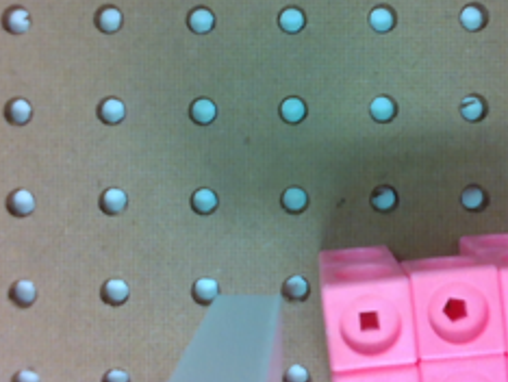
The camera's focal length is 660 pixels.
If the photo were rotated 180 degrees, would the pink block @ [456, 291] be to the left or right of the small bright-pink plastic building brick @ [365, 296]? left
An arrow in the image starts at the small bright-pink plastic building brick @ [365, 296] and ends at the pink block @ [456, 291]. Ignoring vertical movement, which way does it point, right or left? right
